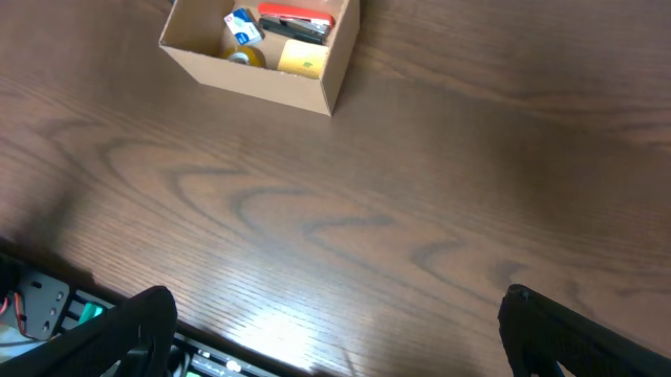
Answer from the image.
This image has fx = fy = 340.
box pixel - (x=262, y=78)
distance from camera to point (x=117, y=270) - 432 mm
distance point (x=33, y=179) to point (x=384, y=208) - 481 mm
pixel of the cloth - not in the image
